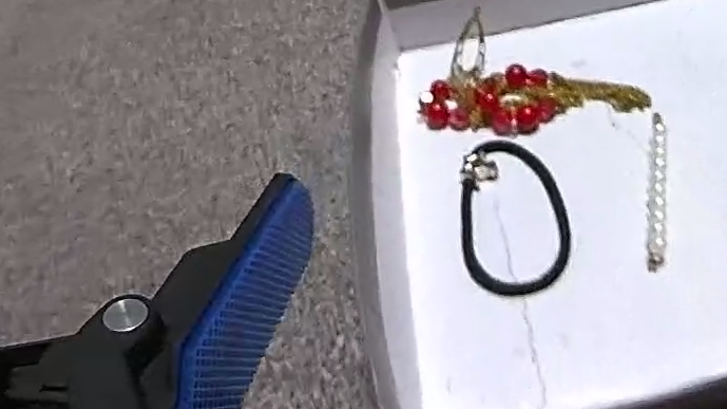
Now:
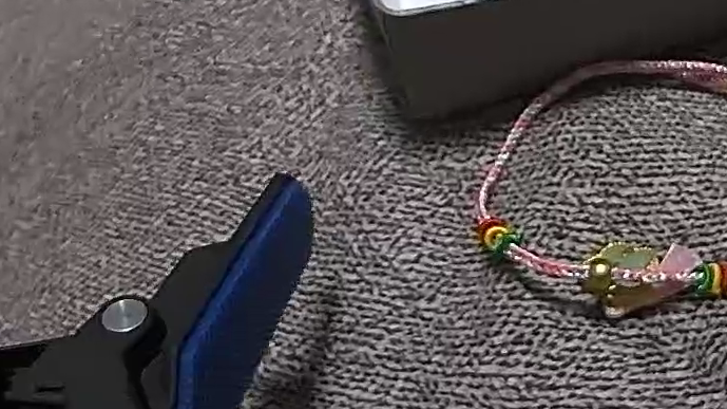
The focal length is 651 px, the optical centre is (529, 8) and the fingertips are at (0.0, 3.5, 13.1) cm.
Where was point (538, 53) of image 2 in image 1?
out of view
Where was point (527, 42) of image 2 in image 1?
out of view
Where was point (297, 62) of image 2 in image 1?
[308, 366]
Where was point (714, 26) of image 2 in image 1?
[722, 408]
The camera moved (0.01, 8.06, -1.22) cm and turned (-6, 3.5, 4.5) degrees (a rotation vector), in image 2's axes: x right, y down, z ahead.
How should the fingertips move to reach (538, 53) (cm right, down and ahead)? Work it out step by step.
Same point in image 1: out of view, so can't triangulate
Estimated depth ≈ 15.4 cm
Right of the camera = (x − centre x) × depth / focal length = (538 − 529) × 15.4 / 651 = 0.2 cm
Down from the camera = (y − centre y) × depth / focal length = (53 − 8) × 15.4 / 651 = 1.1 cm
From the fingertips = (right, down, depth) − fingertips = (0.2, 1.1, 15.4) − (0.0, 3.5, 13.1) = (0.2, -2.4, 2.3) cm
Between the fingers? no
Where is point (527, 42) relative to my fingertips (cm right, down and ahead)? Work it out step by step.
Same point in image 1: out of view, so can't triangulate
Estimated depth ≈ 15.1 cm
Right of the camera = (x − centre x) × depth / focal length = (527 − 529) × 15.1 / 651 = 0.0 cm
Down from the camera = (y − centre y) × depth / focal length = (42 − 8) × 15.1 / 651 = 0.8 cm
From the fingertips = (right, down, depth) − fingertips = (0.0, 0.8, 15.1) − (0.0, 3.5, 13.1) = (0.0, -2.7, 2.0) cm
Between the fingers? no
